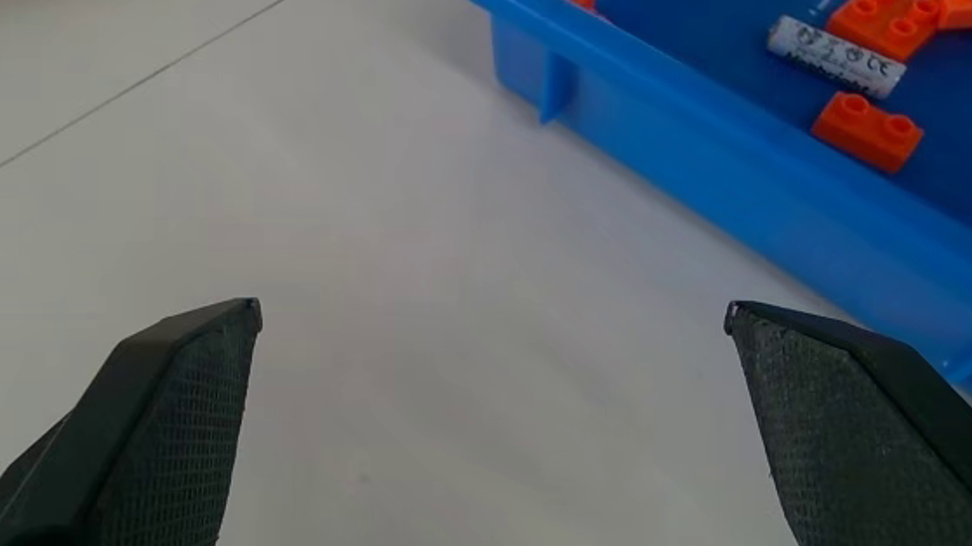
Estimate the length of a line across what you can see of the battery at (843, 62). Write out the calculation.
Real size ≈ 4.6 cm
Edge pixels: (770, 31), (895, 84)
Apparent size = sqrt((895 - 770)^2 + (84 - 31)^2) = 136 px
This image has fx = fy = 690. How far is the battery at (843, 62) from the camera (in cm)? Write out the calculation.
Depth = focal length * real size / apparent size = 690 * 4.6 / 136 = 23.3 cm
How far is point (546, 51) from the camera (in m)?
0.210
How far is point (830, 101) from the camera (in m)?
0.233
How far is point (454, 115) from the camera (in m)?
0.253
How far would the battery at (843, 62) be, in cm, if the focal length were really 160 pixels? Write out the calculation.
Depth = focal length * real size / apparent size = 160 * 4.6 / 136 = 5.4 cm
